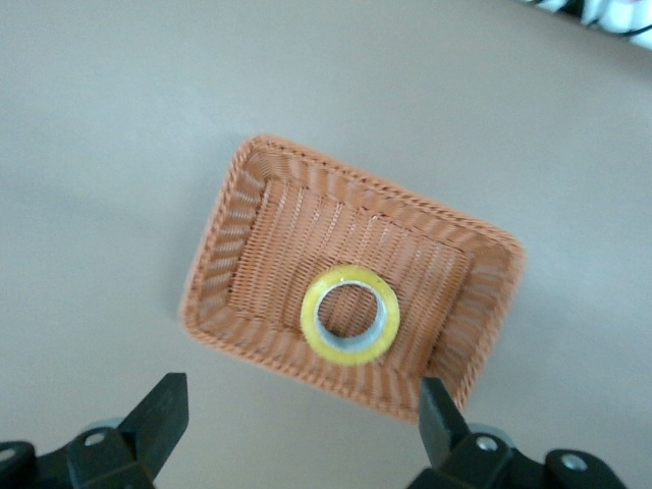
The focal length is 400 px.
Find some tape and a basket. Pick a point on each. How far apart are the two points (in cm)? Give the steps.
Tape: at (349, 314), depth ≈ 50.7 cm
Basket: at (219, 275), depth ≈ 47.2 cm
Offset across the image ≈ 16.6 cm
Depth offset = 50.7 − 47.2 = 3.5 cm
Distance = √(offset across the image² + depth offset²) = √(16.6² + 3.5²) = 17.0 cm
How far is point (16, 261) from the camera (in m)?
0.495
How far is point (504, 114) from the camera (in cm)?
48.3
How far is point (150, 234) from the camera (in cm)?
49.4
